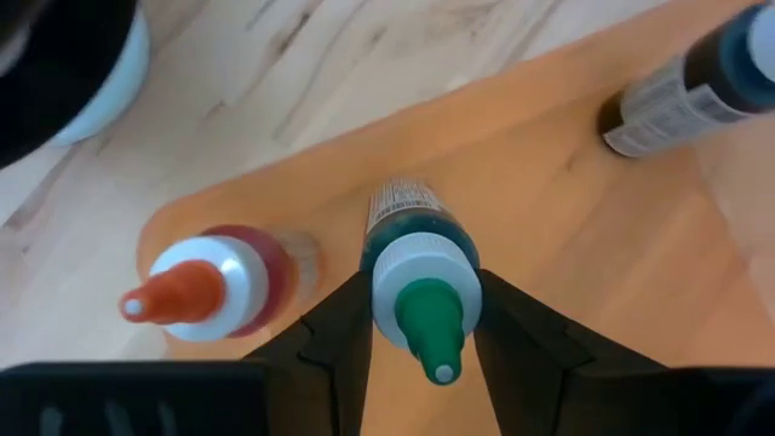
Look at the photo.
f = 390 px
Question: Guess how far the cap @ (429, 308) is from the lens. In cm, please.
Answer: 8.6 cm

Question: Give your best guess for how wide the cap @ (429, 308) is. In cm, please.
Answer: 1.3 cm

